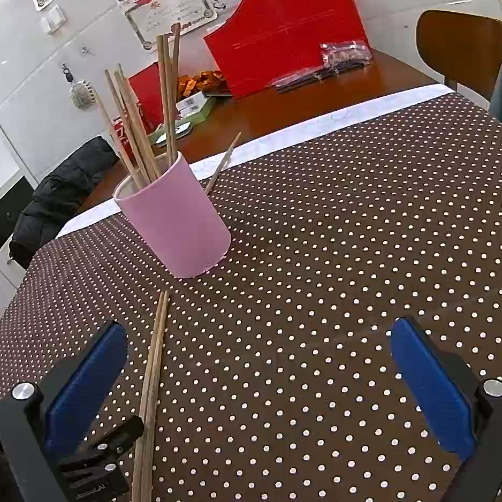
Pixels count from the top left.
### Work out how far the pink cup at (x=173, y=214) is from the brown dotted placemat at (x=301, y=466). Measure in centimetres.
23.2 centimetres

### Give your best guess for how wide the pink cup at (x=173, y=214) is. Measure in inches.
3.0 inches

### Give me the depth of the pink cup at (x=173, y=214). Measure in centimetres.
29.7 centimetres

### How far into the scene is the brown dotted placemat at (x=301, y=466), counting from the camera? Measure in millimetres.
154 millimetres

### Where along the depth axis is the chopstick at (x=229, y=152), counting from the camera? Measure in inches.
21.3 inches

